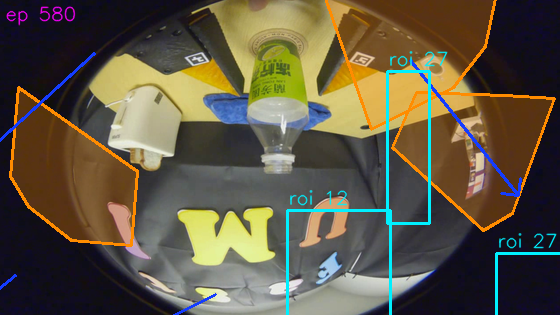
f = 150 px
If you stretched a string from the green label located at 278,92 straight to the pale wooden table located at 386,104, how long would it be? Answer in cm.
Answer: Looks like 42.3 cm.
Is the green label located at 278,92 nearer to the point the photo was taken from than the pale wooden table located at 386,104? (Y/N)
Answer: Y
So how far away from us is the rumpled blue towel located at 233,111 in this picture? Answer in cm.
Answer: About 35.8 cm from the camera.
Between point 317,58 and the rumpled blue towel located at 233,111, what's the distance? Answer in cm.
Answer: 26.4 cm
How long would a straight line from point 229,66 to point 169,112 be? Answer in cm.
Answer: The distance is about 32.7 cm.
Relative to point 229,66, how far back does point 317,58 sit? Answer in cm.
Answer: By about 9.7 cm.
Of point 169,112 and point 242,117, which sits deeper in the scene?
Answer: The more distant is point 242,117.
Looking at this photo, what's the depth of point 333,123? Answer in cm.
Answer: 51.8 cm from the camera.
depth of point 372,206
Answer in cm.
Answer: Approximately 84.6 cm.
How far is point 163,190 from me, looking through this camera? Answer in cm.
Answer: Roughly 34.6 cm.
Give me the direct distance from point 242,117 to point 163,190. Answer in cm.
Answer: Straight line: 38.7 cm.
